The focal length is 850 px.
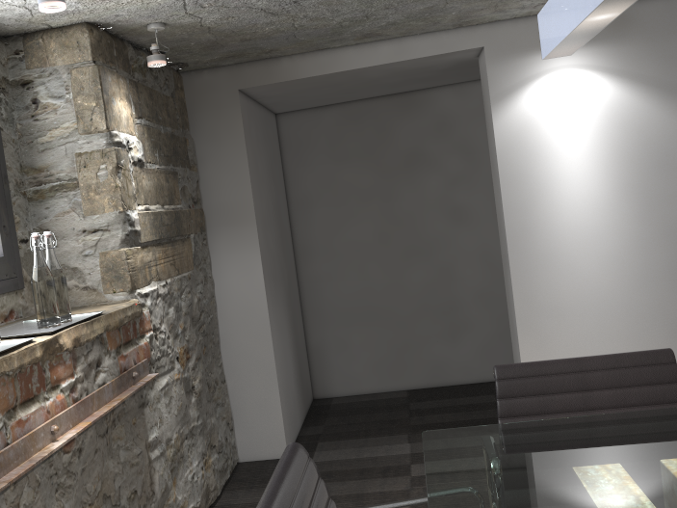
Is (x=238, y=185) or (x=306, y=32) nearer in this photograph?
(x=306, y=32)

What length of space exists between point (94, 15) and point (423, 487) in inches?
97.7

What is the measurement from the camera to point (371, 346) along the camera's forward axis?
596cm

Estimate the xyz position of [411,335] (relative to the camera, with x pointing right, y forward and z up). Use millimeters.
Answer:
(502, 5936, -566)

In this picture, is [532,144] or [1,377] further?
[532,144]

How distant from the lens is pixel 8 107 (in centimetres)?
320

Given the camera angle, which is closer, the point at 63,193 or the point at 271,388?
the point at 63,193

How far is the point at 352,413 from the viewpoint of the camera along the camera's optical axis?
5.49 metres

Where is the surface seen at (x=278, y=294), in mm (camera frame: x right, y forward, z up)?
(-355, 5052, -240)

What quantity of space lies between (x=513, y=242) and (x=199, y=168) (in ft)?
5.59

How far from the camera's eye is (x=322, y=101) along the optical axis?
5.64 m

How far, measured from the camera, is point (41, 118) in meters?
3.23

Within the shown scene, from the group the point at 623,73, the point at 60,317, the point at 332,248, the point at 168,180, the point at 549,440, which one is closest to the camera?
the point at 549,440

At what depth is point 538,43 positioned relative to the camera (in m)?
4.42

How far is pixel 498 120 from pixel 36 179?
236 centimetres

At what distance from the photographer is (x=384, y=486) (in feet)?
13.2

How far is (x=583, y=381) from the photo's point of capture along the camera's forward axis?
2339 mm

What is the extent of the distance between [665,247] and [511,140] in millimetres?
942

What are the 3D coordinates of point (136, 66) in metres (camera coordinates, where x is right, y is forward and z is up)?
(-0.88, 3.66, 0.81)

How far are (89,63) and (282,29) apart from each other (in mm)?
989

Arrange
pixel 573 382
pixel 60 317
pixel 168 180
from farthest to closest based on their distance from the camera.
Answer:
pixel 168 180, pixel 60 317, pixel 573 382

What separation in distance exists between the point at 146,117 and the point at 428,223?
2.61 metres

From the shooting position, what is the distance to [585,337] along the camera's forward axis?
450cm
